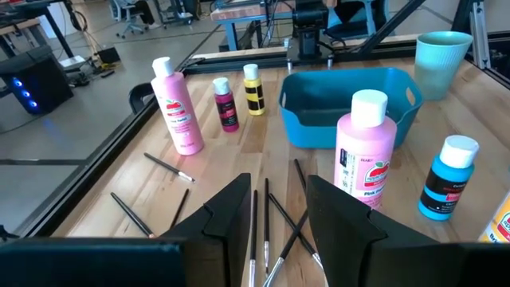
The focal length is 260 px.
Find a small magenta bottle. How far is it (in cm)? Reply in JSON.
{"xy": [224, 96], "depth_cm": 45.5}
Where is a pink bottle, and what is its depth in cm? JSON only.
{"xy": [365, 127], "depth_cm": 21.9}
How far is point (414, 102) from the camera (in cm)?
37.7
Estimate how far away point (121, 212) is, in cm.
36.7
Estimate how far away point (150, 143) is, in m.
0.503
